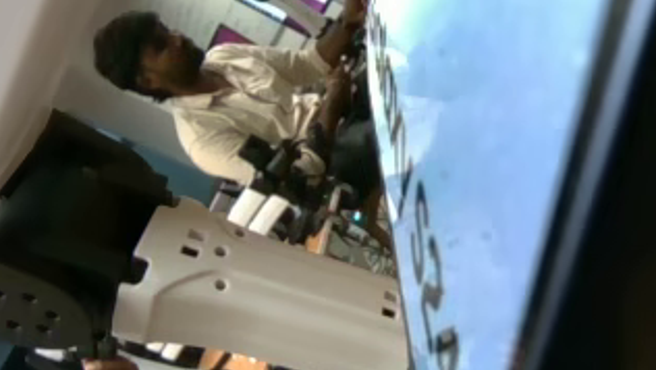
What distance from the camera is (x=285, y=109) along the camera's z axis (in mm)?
2244

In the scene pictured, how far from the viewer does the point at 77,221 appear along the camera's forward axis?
0.330 m

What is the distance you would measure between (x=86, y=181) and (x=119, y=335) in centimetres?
7.5

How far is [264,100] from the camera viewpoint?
7.365 ft

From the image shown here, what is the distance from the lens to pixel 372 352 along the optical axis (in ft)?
1.142

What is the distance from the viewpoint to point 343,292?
353 mm

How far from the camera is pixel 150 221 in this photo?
1.148 ft

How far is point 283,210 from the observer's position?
83.04 inches

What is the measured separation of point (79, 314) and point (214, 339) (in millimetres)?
62

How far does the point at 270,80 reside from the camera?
7.680 feet

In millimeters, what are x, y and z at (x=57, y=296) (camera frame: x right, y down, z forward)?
(-115, 49, 318)

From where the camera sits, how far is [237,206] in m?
2.106

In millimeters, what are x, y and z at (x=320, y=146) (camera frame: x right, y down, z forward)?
(-11, -118, 2120)

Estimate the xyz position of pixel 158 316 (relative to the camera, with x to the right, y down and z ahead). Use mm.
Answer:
(-78, 63, 339)
